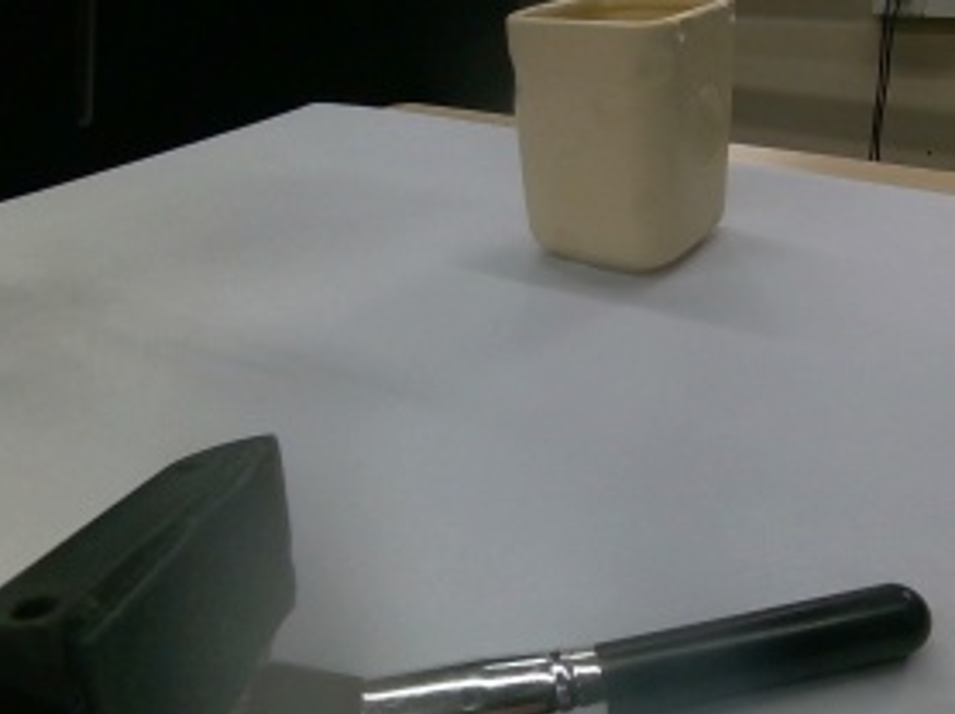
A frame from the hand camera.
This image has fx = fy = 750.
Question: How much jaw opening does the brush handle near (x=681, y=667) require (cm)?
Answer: roughly 1.6 cm

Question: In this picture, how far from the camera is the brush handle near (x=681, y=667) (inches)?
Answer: roughly 6.5 in

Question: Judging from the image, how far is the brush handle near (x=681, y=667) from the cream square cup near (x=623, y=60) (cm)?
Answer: roughly 23.2 cm

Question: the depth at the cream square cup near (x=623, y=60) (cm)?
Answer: roughly 29.1 cm

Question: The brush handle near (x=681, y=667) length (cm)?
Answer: roughly 7.6 cm

